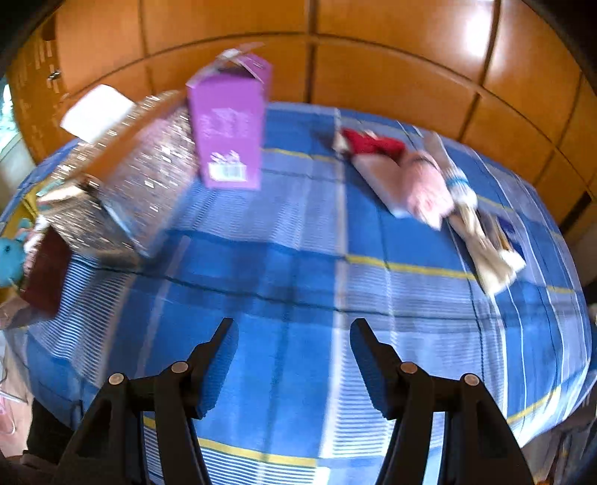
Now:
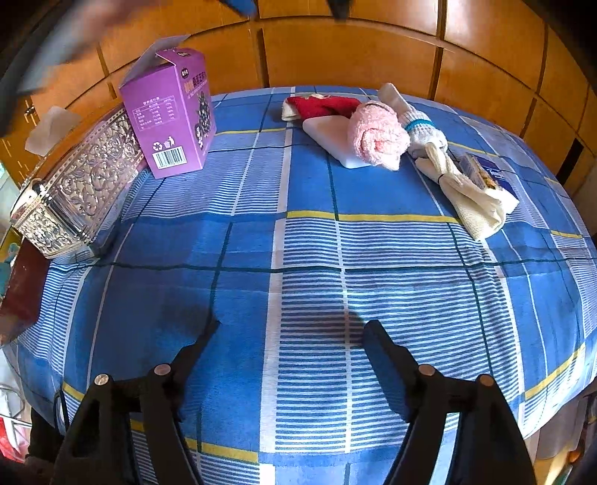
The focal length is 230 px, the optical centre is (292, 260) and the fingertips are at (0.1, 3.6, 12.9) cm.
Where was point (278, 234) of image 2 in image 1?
[339, 275]
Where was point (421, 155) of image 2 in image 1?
[454, 211]
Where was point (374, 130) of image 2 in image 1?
[426, 190]
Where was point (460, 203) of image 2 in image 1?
[480, 262]
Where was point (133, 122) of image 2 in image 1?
[197, 127]
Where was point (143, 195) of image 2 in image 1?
[195, 205]
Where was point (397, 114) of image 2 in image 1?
[440, 168]
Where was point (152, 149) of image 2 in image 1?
[210, 158]
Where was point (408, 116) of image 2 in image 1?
[449, 172]
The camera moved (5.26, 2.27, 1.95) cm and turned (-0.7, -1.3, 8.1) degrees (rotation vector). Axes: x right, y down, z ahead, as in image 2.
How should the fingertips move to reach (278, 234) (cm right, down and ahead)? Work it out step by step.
Same point in image 1: (339, 275)
Lens distortion: small
With the camera's turn undone = (339, 275) rotated by (0.7, 1.3, -8.1) degrees = (346, 265)
Disparity in x = 346 - 278 = 68 px
Pixels from centre = 346 - 292 = 54 px
Depth = (focal length * move right - pixels from centre * move ahead) / disparity = (230 * 5.26 - 54 * 1.95) / 68 = (1209.8 - 105.3) / 68 = 1104.5 / 68 = 16.2 cm
Right of the camera = (x - centre x) * depth / focal length = (278 - 292) * 16.2 / 230 = -1.0 cm
Down from the camera = (y - centre y) * depth / focal length = (234 - 260) * 16.2 / 230 = -1.8 cm
From the fingertips = (right, down, depth) - fingertips = (-1.0, -1.8, 16.2) - (0.1, 3.6, 12.9) = (-1.1, -5.4, 3.3) cm
Between the fingers? no
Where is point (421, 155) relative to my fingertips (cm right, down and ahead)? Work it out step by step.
Same point in image 1: (454, 211)
Lens distortion: too large to triangulate
Estimated depth ≈ 19.0 cm
Right of the camera ≈ 13.1 cm
Down from the camera ≈ -10.8 cm
From the fingertips = (right, down, depth) - fingertips = (13.1, -10.8, 19.0) - (0.1, 3.6, 12.9) = (13.0, -14.4, 6.1) cm
Between the fingers? no
